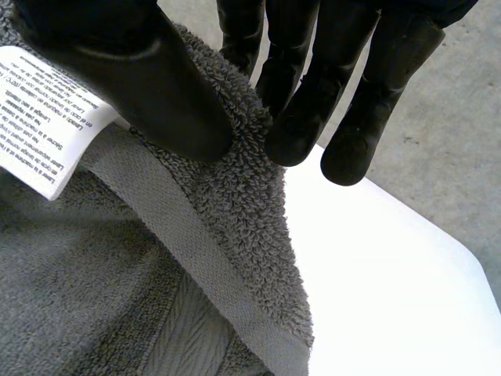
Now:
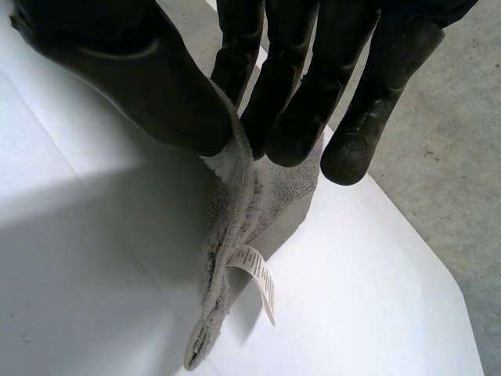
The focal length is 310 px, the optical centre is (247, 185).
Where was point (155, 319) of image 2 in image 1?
out of view
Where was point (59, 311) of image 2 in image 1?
out of view
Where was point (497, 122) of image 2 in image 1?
[461, 95]
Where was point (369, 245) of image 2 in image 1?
[364, 250]
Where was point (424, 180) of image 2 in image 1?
[411, 165]
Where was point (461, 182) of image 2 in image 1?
[446, 158]
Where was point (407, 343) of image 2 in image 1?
[416, 337]
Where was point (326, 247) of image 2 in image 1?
[317, 269]
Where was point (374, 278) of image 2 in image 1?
[373, 283]
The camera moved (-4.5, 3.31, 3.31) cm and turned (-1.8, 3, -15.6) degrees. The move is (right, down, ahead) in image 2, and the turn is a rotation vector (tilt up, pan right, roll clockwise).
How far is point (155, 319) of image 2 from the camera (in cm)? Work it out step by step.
Match in image 1: out of view, so can't triangulate
Estimated depth ≈ 14.4 cm
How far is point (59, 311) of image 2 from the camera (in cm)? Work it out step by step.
Match in image 1: out of view, so can't triangulate
Estimated depth ≈ 12.1 cm
